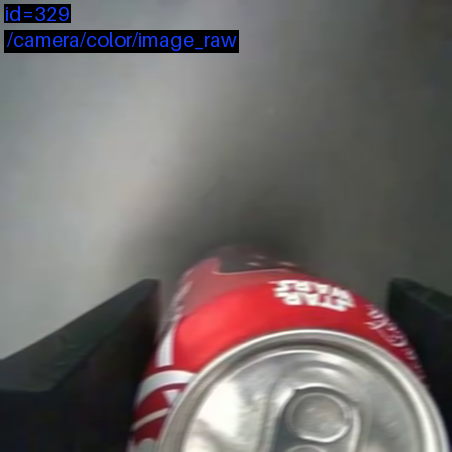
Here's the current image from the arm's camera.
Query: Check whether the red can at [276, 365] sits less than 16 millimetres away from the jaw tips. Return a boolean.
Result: false
